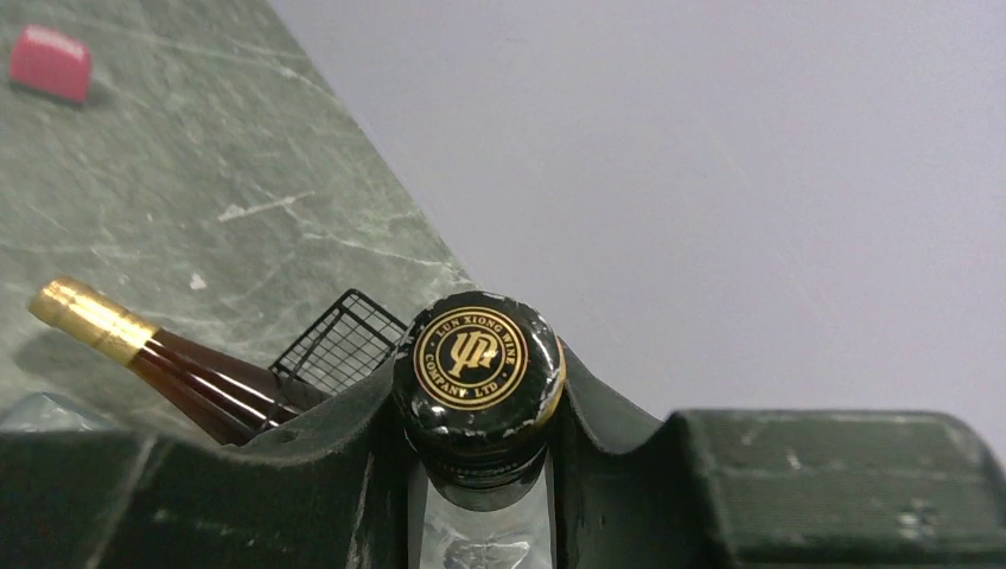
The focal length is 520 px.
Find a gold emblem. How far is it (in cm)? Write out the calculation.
Position in the image: (470, 360)
Opposite edges: (414, 358), (527, 358)
Span in pixels = 527 − 414 = 113 px
Real span ≈ 2.2 cm
Depth = focal length × real span ÷ span in pixels = 520 × 2.2 ÷ 113 = 10.1 cm
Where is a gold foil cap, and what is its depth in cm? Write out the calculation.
Position in the image: (68, 305)
Opposite edges: (80, 340), (104, 297)
Span in pixels = √((104 − 80)² + (340 − 297)²) = 49 px
Real span ≈ 2.8 cm
Depth = focal length × real span ÷ span in pixels = 520 × 2.8 ÷ 49 = 29.7 cm
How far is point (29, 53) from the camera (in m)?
0.361
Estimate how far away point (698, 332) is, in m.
0.529
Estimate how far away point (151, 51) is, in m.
0.472
